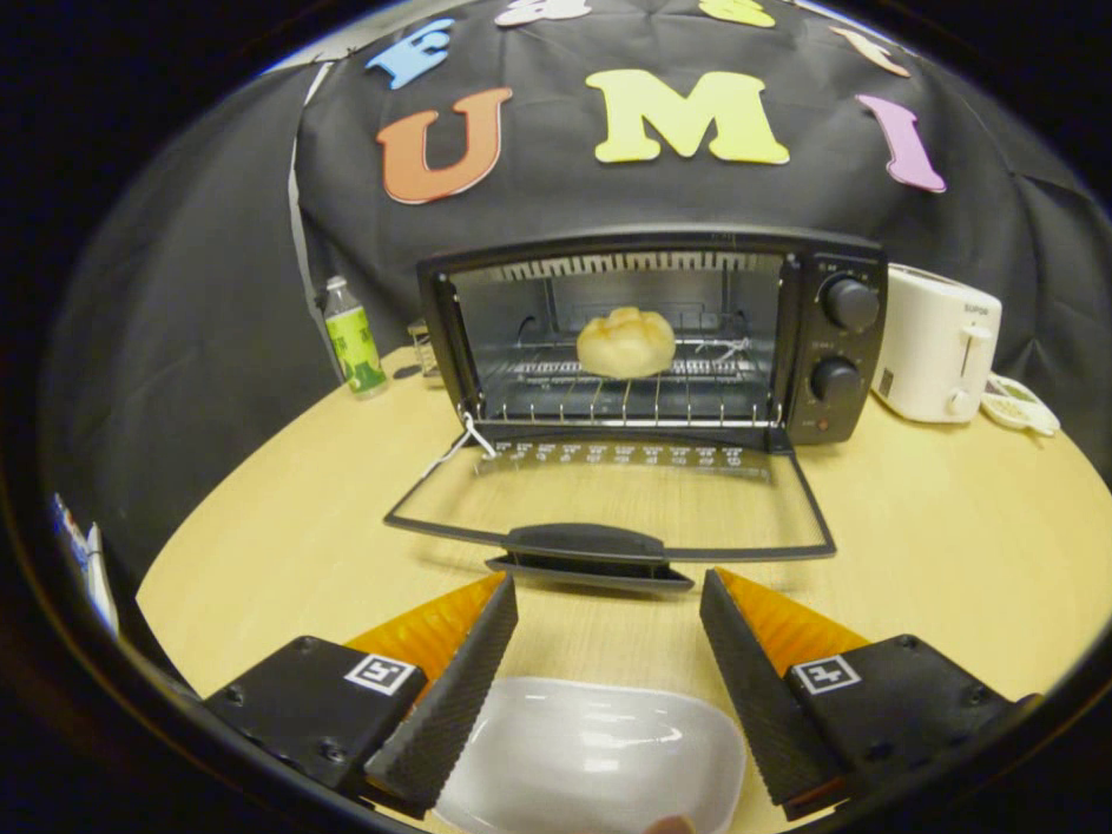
Is the bun too wide to fit between gripper fingers opened all the way to 0.2 m?
No
If someone dragged the green bottle to the bun, would that drag bring the object closer to the camera or farther from it?
Closer
To bring the green bottle to the bun, should the robot move it toward the left or the right side of the image?
Right
